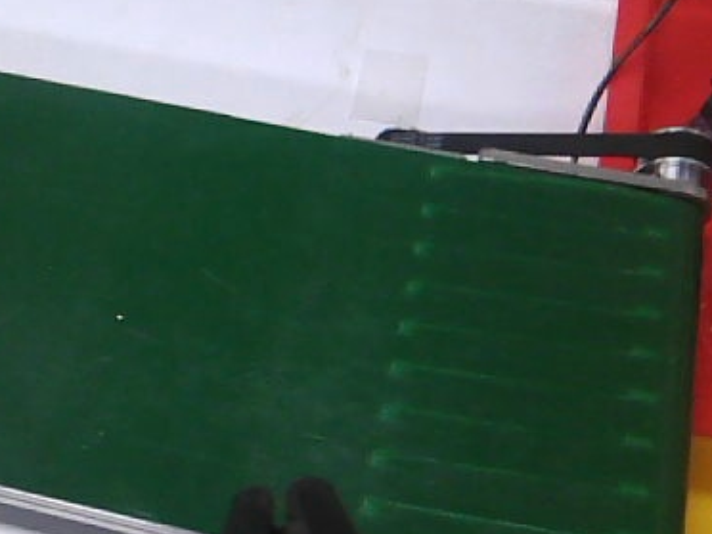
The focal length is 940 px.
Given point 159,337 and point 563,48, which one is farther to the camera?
point 563,48

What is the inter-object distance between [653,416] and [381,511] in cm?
8.8

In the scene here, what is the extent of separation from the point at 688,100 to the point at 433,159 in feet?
0.53

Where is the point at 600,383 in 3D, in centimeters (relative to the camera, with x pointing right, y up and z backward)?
(7.5, -3.6, -29.8)

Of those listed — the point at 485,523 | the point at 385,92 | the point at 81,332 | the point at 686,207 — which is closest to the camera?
the point at 485,523

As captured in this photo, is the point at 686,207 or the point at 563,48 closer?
the point at 686,207

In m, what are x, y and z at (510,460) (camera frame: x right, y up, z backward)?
(0.046, -0.058, -0.285)

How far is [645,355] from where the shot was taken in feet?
0.99

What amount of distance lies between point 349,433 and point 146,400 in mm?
64

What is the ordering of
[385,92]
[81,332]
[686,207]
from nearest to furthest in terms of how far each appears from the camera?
[81,332] < [686,207] < [385,92]

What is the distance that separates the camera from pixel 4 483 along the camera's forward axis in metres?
0.28

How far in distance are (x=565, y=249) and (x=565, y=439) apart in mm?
65

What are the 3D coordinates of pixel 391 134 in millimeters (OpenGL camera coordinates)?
(13, 51, -369)

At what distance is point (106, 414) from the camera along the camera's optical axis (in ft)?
0.94

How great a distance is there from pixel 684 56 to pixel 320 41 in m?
0.16

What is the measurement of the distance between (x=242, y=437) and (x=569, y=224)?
130 mm

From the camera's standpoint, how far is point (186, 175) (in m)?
0.33

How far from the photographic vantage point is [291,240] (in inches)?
12.50

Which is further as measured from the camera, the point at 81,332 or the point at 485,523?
the point at 81,332

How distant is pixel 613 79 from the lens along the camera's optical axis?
0.40 m

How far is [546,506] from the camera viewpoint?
279 millimetres

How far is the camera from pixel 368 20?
455mm

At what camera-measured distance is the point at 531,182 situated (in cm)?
33.0
